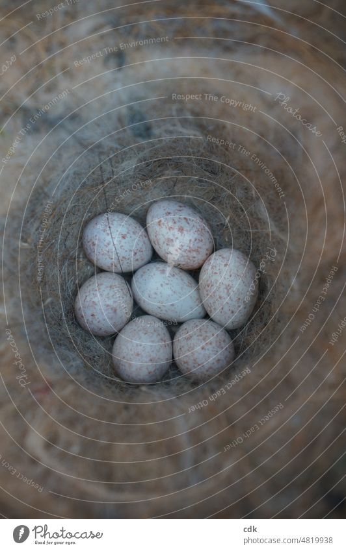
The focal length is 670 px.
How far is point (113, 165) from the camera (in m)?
0.150
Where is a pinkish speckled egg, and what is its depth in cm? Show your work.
Position in the image: (228, 287)
Edge pixels: (226, 248), (231, 328)
Span in pixels = sqrt((231 - 226)^2 + (328 - 248)^2) = 80 px
Physical span ≈ 1.7 cm
Depth = focal length * physical span / span in pixels = 670 * 1.7 / 80 = 14.2 cm
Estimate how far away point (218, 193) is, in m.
0.152
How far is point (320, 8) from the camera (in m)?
0.129
